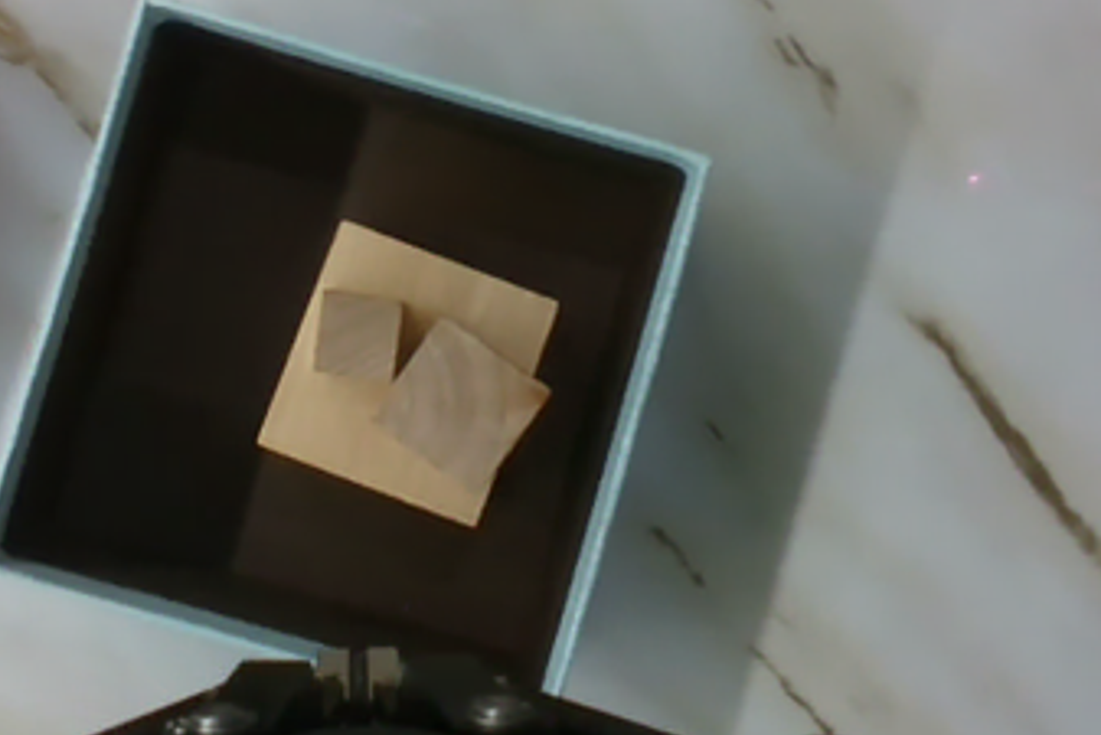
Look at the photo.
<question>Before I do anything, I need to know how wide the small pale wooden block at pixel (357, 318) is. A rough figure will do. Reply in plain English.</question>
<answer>Roughly 20 millimetres.</answer>
